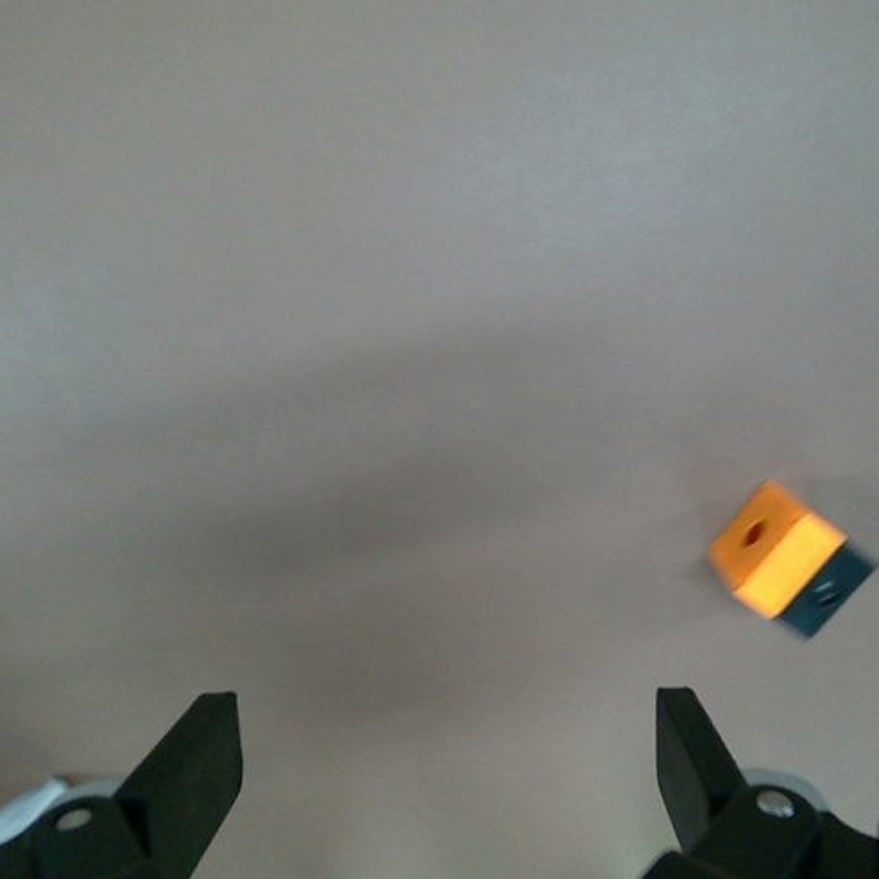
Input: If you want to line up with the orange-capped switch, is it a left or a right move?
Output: right
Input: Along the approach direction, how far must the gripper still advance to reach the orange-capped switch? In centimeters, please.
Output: 30.2
